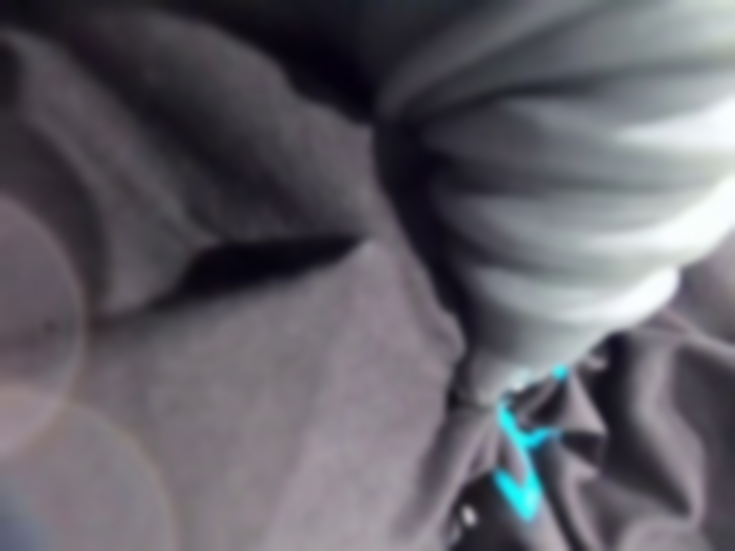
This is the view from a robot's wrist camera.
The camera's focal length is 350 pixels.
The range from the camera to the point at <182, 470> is 10 centimeters.
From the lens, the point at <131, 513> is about 10 centimeters away.
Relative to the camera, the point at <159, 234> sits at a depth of 10 centimeters.
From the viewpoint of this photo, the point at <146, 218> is 10 centimeters away.
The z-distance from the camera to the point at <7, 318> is 9 centimeters.
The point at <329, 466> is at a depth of 10 centimeters.
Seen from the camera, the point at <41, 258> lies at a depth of 10 centimeters.
